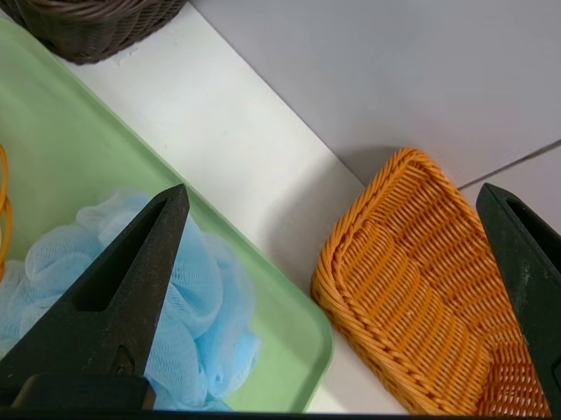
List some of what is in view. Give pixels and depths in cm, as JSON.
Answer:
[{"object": "orange basket", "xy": [418, 280], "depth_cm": 40.8}]

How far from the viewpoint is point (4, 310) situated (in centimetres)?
17.9

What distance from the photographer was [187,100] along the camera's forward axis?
14.13 inches

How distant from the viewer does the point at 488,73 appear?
0.952ft

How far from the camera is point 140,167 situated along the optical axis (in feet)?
1.012

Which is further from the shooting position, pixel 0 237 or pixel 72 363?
pixel 0 237

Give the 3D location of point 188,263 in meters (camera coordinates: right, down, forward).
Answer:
(-0.044, 0.025, 0.183)

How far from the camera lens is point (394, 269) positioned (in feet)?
1.292

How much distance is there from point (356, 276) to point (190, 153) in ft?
0.631

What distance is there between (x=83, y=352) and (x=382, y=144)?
36.3 centimetres

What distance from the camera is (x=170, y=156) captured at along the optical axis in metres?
0.328

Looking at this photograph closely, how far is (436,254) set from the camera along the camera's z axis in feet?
1.312

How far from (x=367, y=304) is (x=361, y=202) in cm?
11.8

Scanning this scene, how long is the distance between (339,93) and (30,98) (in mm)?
262

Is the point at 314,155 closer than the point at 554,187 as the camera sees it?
No

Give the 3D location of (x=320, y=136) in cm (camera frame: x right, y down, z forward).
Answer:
(4.5, -8.3, 42.4)

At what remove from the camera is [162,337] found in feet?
0.540

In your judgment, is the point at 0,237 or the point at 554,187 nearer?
the point at 0,237
